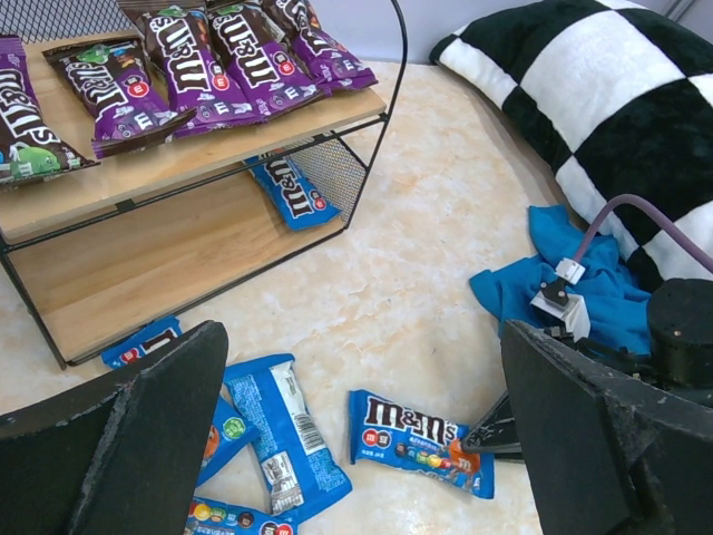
how far the shelf at <162, 262> from the blue cloth at <596, 279>
[mm] Return JSON. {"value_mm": 440}
From this vantage point, how far off is point <619, 79>? [mm] Return JSON. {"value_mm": 572}
What is the distance between the camera and the shelf at <162, 262>? [mm] Return JSON. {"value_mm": 438}
Estimate the distance between the camera and point <173, 35>. [mm] Return JSON. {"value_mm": 331}
How far away from the viewer does the blue cloth at <596, 279> sit? [mm] Return JSON. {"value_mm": 511}
i need the depth for point <93, 493>
[mm] Return JSON. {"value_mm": 76}
Going by depth from the camera, is point <589, 431> the nearer one relative to point <171, 28>? Return JSON. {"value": true}
What's the as-the-crow-flies distance from point <325, 428> to point <589, 431>? [mm] Return JSON. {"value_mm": 342}
